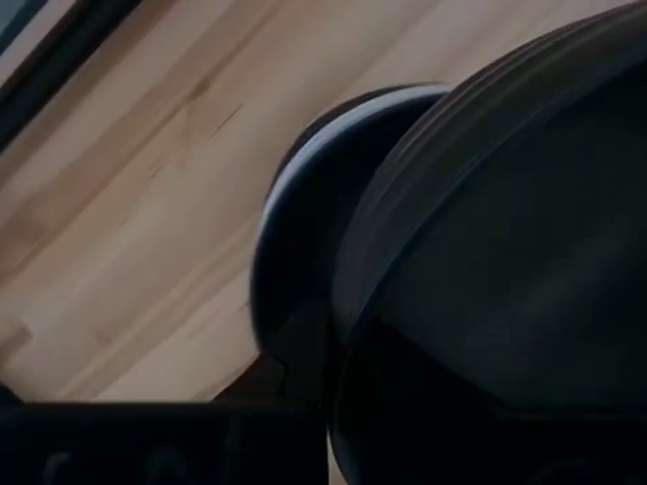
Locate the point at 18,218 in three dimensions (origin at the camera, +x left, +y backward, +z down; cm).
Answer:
(22.6, -30.7, -1.7)

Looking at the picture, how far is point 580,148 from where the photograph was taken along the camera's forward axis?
0.12m

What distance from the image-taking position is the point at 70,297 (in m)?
0.32

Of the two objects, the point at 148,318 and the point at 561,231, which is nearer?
the point at 561,231

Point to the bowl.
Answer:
(537,271)

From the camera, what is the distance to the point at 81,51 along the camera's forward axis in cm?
27.6

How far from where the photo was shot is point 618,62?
6.4 centimetres

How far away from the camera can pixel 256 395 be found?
0.06 m

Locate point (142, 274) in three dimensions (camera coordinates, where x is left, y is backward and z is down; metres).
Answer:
(0.138, -0.322, 0.024)

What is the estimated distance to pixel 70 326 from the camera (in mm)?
329

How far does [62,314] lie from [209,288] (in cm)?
11.9

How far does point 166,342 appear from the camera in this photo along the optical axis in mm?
335

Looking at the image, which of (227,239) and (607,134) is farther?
(227,239)

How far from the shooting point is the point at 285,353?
0.238 feet

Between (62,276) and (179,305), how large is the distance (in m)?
0.09

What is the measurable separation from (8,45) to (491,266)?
0.32 m
